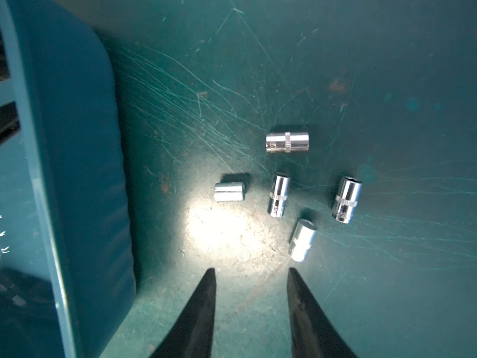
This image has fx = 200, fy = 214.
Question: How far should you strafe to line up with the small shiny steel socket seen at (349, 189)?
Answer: Maybe 6.3 centimeters to the right.

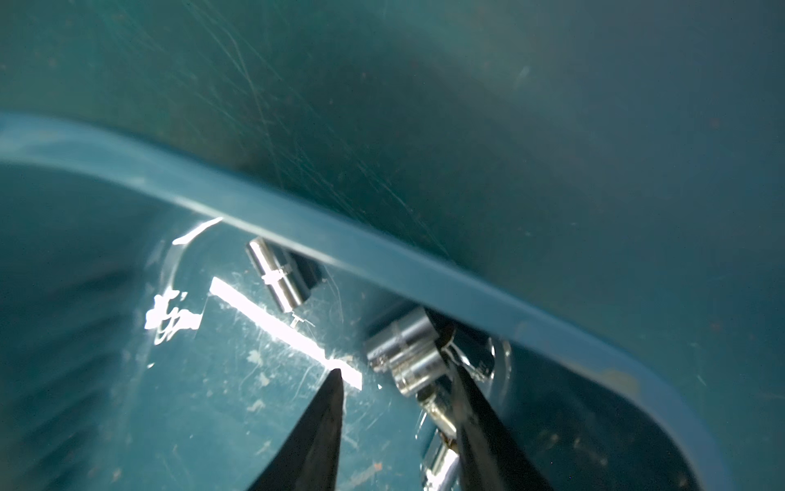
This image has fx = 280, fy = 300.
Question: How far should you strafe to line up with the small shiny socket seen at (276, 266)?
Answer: Maybe 4.0 centimeters to the left.

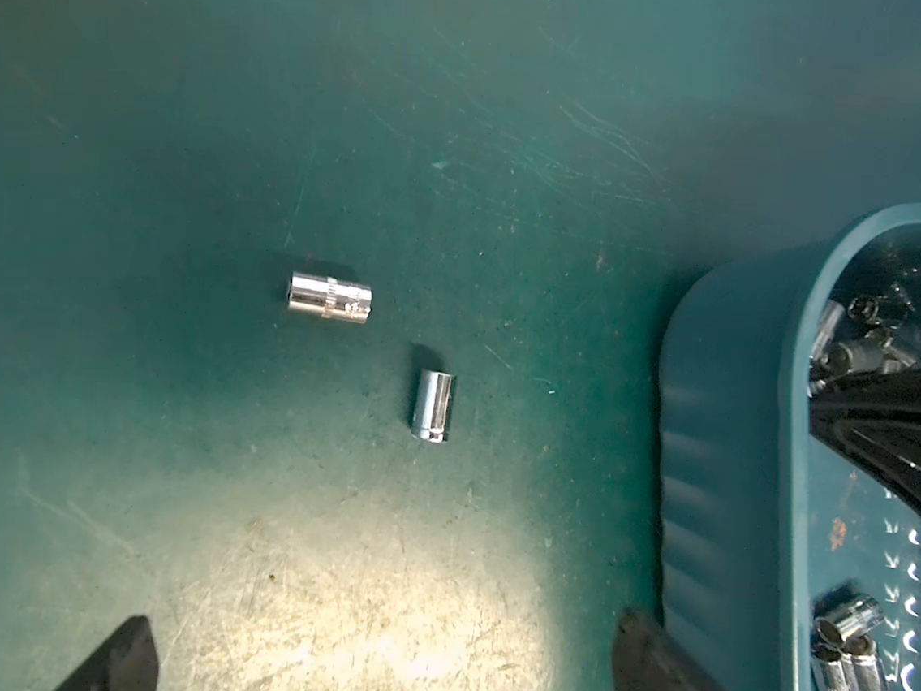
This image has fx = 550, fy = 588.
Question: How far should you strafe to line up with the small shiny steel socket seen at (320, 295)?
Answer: Maybe 2.0 centimeters to the left.

